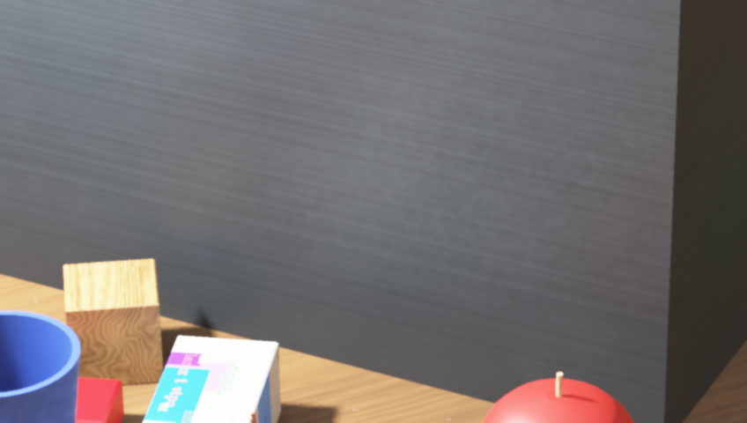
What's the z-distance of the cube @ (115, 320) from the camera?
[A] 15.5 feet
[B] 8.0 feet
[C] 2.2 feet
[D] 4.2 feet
D
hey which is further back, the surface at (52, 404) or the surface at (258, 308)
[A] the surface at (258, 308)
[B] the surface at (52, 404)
A
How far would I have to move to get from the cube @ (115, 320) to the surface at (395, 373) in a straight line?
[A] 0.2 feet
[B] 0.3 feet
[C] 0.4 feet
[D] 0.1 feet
C
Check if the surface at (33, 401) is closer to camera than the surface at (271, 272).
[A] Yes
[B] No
A
